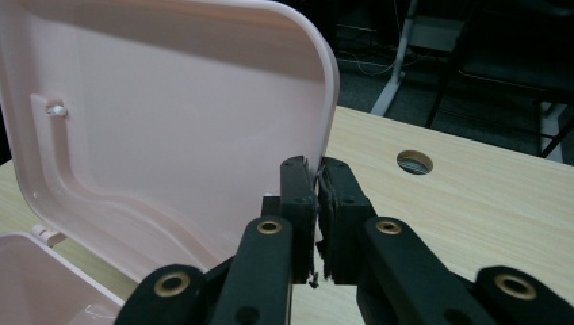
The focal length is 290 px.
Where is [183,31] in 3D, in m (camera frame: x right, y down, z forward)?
(-0.057, -0.073, 0.162)

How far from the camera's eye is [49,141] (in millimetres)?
207

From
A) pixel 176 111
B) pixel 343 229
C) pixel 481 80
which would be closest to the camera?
pixel 343 229

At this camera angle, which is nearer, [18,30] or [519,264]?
[18,30]

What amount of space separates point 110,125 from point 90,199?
0.203 feet

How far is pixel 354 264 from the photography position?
0.078m

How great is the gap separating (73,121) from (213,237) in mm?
134

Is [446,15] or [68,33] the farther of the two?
[446,15]

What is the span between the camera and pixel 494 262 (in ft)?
1.026

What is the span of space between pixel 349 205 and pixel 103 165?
19.9 centimetres

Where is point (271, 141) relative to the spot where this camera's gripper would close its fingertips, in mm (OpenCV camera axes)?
(-16, -19, 35)

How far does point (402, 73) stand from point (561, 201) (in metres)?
1.582

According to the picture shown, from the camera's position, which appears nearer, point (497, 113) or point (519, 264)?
point (519, 264)

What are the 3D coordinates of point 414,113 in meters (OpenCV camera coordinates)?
(0.688, -0.267, 1.560)

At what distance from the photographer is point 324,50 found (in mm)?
94

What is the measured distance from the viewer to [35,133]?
0.676 ft

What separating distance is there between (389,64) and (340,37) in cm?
52.1

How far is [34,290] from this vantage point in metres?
0.237

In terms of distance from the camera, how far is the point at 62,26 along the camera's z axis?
7.62 inches

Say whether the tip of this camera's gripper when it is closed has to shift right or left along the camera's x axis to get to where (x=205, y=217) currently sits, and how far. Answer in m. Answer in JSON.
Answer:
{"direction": "left", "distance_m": 0.058}

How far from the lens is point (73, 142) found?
0.698ft

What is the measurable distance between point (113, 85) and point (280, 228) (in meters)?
0.176

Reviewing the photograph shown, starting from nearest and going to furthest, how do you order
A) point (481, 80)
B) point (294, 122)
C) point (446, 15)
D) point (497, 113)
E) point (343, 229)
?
point (343, 229) < point (294, 122) < point (481, 80) < point (446, 15) < point (497, 113)

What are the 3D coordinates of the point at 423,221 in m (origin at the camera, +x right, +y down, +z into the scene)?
(0.165, 0.070, 0.351)

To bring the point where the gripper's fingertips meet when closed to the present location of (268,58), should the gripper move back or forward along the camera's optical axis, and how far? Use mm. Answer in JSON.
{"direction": "forward", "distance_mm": 24}

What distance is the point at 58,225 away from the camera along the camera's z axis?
0.675 feet

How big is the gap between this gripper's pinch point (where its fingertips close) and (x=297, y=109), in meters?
0.040
